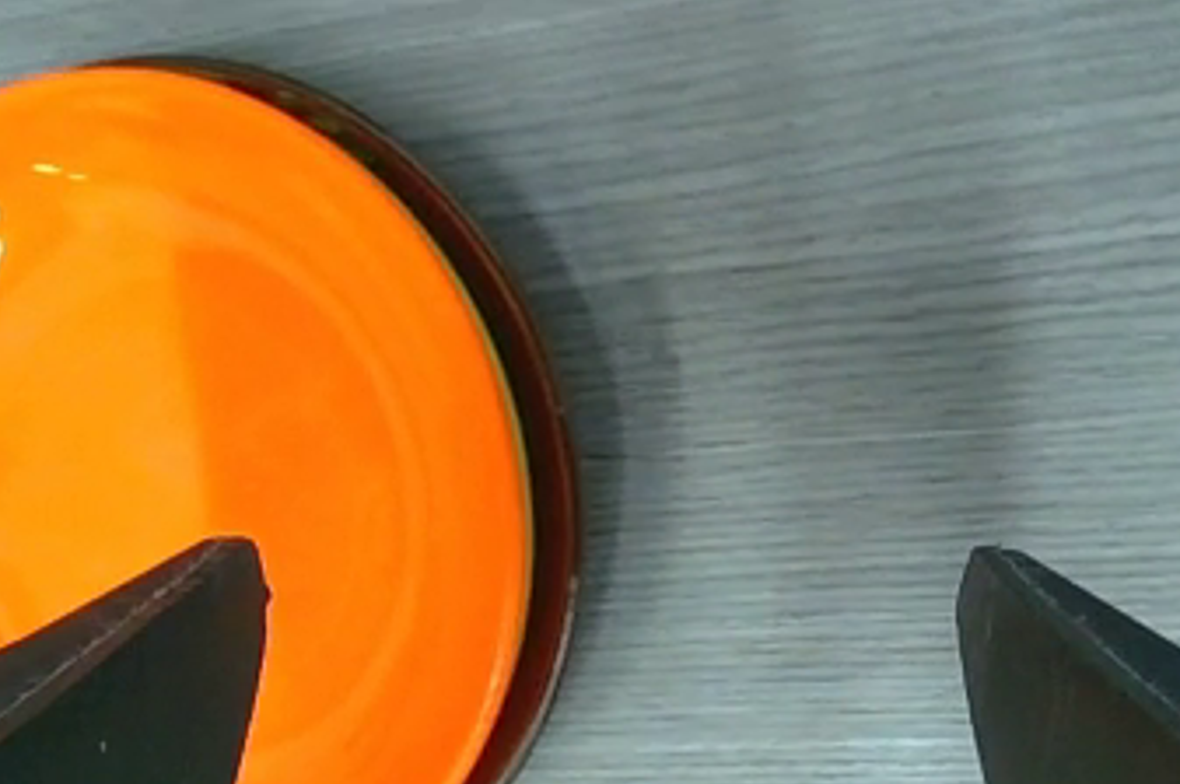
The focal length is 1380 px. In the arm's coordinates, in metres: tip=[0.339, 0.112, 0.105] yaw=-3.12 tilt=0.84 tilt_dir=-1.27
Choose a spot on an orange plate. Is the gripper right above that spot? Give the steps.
Orange plate: at (120, 327)
Where the gripper would land: (766, 483)
Error right in the image ≈ -0.116 m
Error up in the image ≈ 0.026 m
Image right, in the arm's axes = (cos(yaw), sin(yaw)) = (cos(-3.12), sin(-3.12)) = (-1.000, -0.022)
Image up, in the arm's axes = (-sin(yaw), cos(yaw)) = (0.022, -1.000)
Move = error right × image right + error up × image up = -0.116 × (-1.000, -0.022) + 0.026 × (0.022, -1.000) = (0.117, -0.023) m
New position = tip + move = (0.339, 0.112) + (0.117, -0.023) = (0.456, 0.089) m
Distance to move = √(0.117² + (-0.023)²) = 0.119 m
Lined up (within 0.02 m)? 0.119 ≥ 0.02, so no
